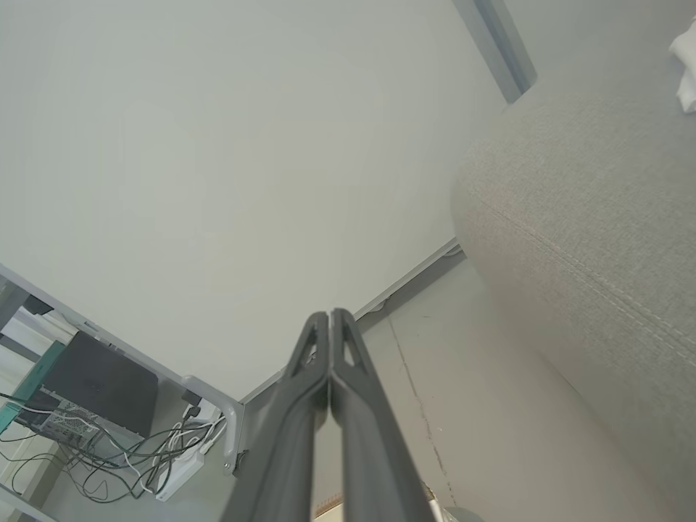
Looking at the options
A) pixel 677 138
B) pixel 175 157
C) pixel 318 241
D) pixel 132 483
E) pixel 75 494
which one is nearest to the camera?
pixel 677 138

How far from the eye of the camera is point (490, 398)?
0.563m

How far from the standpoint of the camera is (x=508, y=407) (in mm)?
537

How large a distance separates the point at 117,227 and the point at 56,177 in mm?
127

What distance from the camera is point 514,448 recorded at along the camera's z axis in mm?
494

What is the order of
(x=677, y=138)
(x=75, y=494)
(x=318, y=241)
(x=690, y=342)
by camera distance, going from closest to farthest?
(x=690, y=342)
(x=677, y=138)
(x=318, y=241)
(x=75, y=494)

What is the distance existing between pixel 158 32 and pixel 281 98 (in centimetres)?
20.7

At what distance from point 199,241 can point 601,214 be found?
641 millimetres

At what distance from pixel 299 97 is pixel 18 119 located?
0.463m

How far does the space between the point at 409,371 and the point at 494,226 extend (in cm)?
44.0

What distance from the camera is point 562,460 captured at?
450mm

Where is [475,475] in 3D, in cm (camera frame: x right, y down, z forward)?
(17.7, 30.0, 50.1)

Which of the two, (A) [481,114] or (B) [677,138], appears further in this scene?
(A) [481,114]

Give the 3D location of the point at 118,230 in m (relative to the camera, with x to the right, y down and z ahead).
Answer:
(-0.436, -0.058, 0.643)

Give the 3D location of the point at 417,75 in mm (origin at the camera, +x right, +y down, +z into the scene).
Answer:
(119, -320, 616)

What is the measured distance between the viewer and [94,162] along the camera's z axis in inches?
22.87

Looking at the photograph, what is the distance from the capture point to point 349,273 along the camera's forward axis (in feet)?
2.558

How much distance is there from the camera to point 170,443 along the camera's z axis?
3.610ft

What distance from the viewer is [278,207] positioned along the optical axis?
68.2 cm

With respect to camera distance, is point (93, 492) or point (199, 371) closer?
point (199, 371)

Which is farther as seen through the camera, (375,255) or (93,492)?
(93,492)

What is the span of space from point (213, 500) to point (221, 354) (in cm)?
35.6

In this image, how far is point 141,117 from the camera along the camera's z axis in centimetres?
56.5
